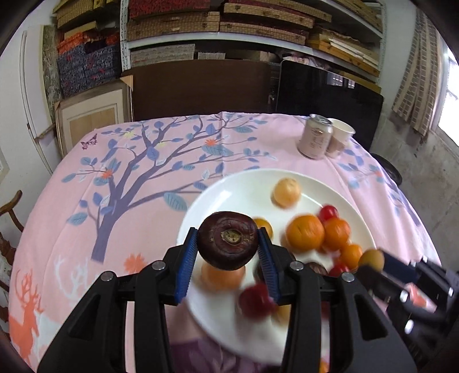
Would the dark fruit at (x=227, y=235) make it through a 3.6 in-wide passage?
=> yep
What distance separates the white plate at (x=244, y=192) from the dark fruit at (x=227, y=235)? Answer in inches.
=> ~6 in
